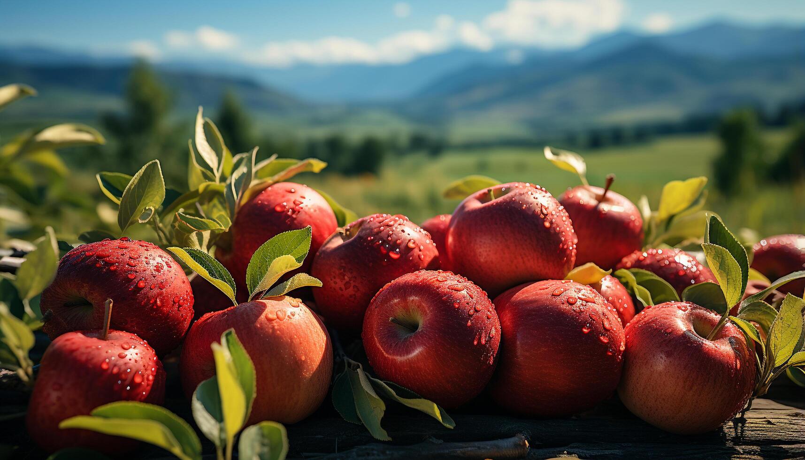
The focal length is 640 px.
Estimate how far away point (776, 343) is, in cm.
38.0
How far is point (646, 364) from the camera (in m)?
0.380
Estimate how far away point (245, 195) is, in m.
0.454
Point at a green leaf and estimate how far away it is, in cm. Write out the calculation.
Pixel: (233, 383)
Edges: (230, 329), (232, 445)
Size in the image = √((232 - 230)² + (445 - 329)²) = 116 px
True size ≈ 5.1 cm
Depth = focal length · true size / size in the image = 640 · 5.1 / 116 = 28.1 cm
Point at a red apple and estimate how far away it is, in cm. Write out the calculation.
Pixel: (129, 289)
Edges: (48, 286), (192, 299)
Size in the image = √((192 - 48)² + (299 - 286)²) = 145 px
True size ≈ 8.1 cm
Depth = focal length · true size / size in the image = 640 · 8.1 / 145 = 35.8 cm
